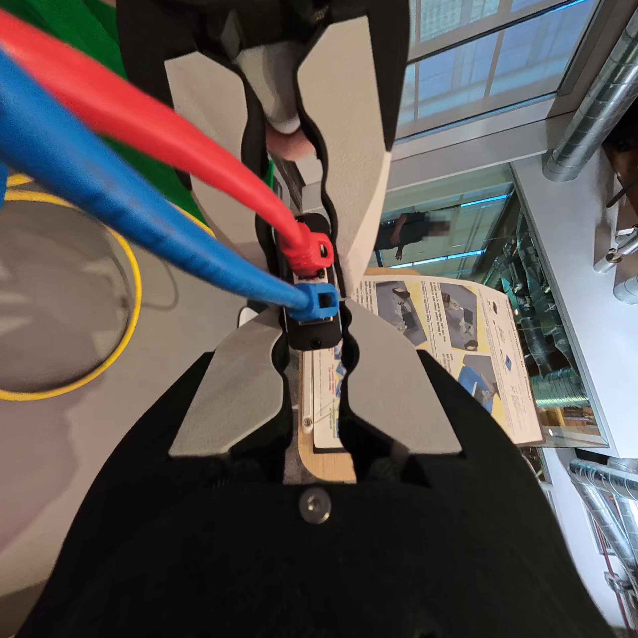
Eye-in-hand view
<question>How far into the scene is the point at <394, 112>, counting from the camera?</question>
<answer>About 9.2 centimetres</answer>
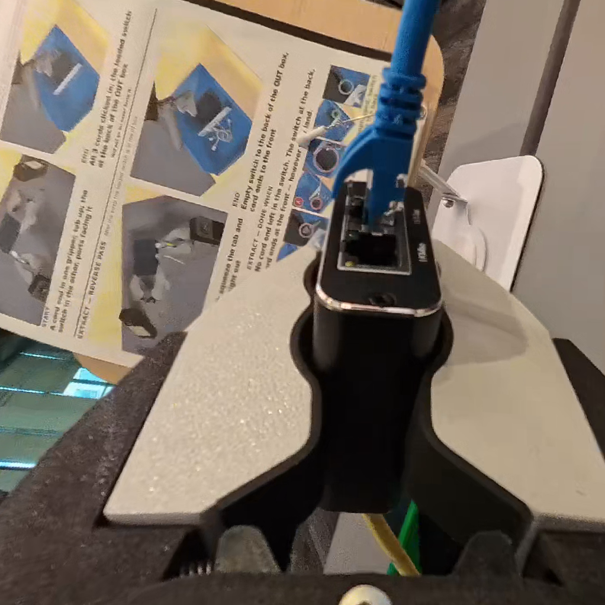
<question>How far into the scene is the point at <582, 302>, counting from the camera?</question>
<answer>About 32.5 centimetres</answer>
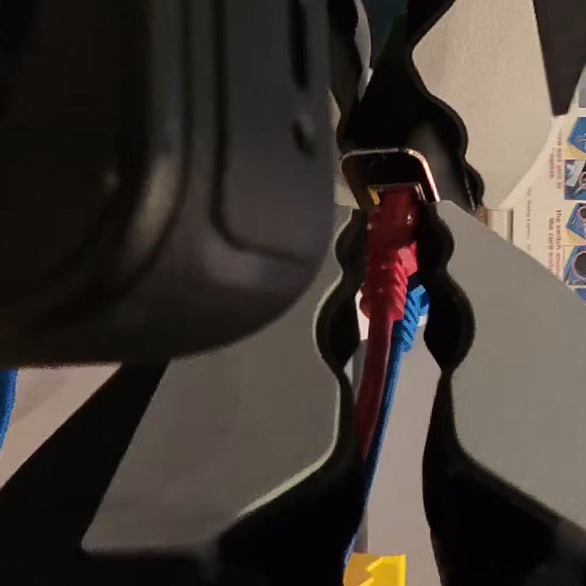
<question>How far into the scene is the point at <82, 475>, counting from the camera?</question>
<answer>About 7.8 centimetres</answer>
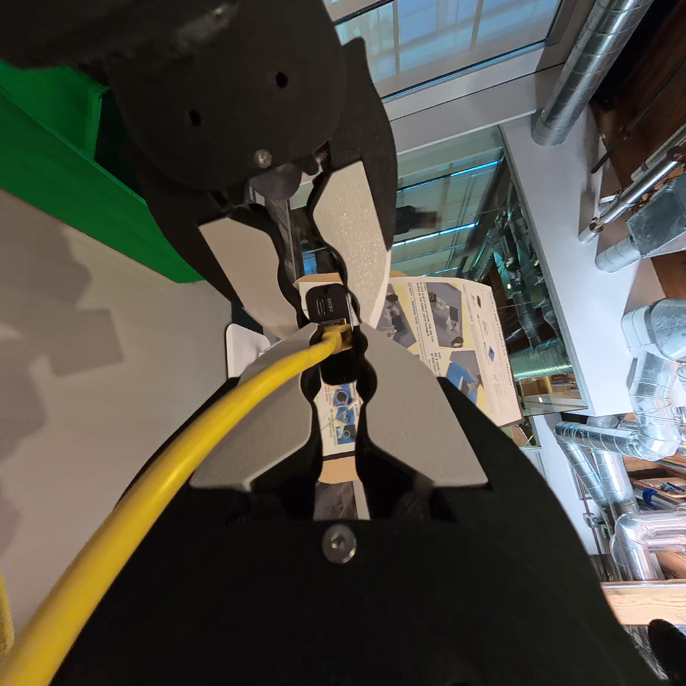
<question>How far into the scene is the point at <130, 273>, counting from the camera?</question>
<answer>About 34.4 centimetres</answer>
